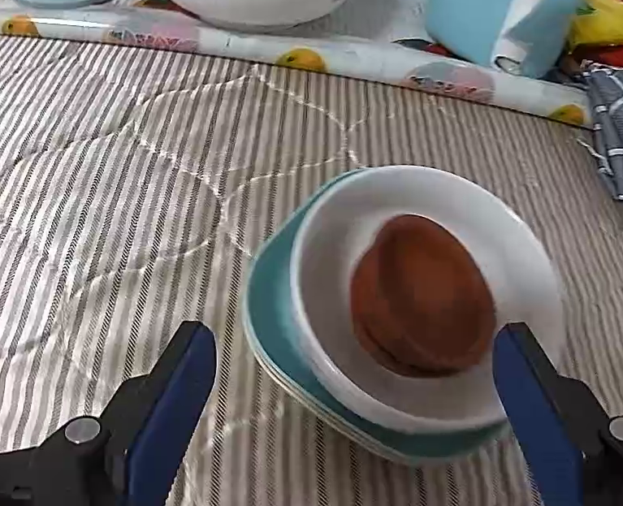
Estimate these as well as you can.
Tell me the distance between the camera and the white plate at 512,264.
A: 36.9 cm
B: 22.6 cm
B
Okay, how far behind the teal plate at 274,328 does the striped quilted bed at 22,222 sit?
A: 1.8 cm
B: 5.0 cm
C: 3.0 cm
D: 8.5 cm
B
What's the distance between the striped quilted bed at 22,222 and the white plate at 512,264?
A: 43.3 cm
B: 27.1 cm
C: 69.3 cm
B
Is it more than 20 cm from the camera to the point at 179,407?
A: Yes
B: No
B
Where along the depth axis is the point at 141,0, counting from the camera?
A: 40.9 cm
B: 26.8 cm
A
